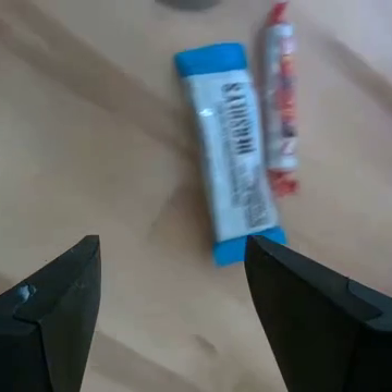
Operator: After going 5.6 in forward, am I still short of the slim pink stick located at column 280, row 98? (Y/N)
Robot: N.
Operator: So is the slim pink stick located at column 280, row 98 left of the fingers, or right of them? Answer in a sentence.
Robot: To reach the slim pink stick located at column 280, row 98, the hand has to go right.
